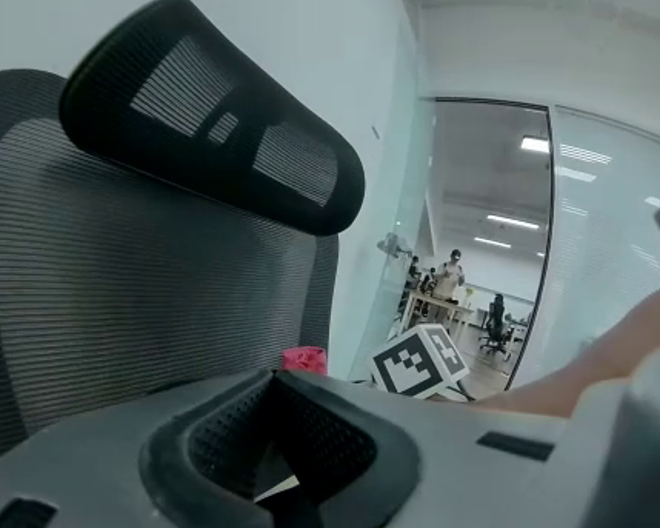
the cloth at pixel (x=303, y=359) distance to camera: 29.7 cm
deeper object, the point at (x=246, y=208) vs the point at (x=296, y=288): The point at (x=296, y=288)
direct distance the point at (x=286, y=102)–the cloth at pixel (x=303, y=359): 33.4 cm
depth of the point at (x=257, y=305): 28.9 cm
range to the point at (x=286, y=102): 25.1 cm
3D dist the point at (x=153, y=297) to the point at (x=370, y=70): 98.2 cm
